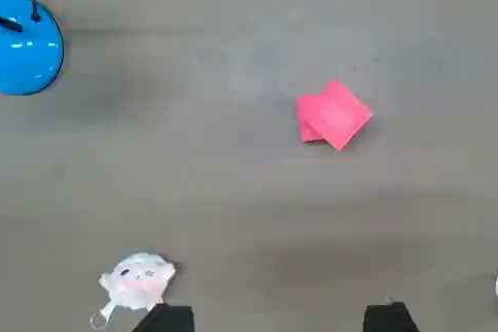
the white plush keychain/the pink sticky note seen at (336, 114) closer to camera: pink sticky note
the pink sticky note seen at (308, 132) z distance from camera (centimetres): 50.3
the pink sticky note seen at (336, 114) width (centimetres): 6.1
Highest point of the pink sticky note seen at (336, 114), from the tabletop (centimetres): 12.1
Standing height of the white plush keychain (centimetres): 8.0
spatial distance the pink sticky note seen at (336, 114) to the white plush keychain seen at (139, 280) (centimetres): 35.5
